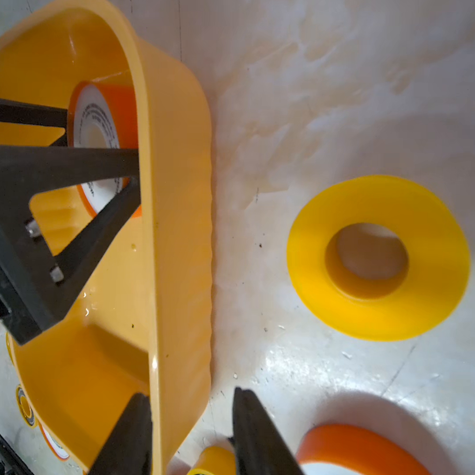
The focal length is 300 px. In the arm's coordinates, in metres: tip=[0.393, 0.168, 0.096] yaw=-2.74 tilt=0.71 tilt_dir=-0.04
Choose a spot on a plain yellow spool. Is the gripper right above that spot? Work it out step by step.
Plain yellow spool: at (375, 259)
Where the gripper would land: (290, 320)
Error right in the picture ≈ 0.037 m
Error up in the picture ≈ 0.038 m
Picture right, in the arm's axes = (cos(yaw), sin(yaw)) = (cos(-2.74), sin(-2.74)) = (-0.920, -0.391)
Picture up, in the arm's axes = (-sin(yaw), cos(yaw)) = (0.391, -0.920)
Move = error right · picture right + error up · picture up = 0.037 · (-0.920, -0.391) + 0.038 · (0.391, -0.920) = (-0.019, -0.049) m
Target = tip + move = (0.393, 0.168) + (-0.019, -0.049) = (0.374, 0.119) m
Distance to move = √((-0.019)² + (-0.049)²) = 0.053 m
Lined up (within 0.02 m)? 0.053 ≥ 0.02, so no
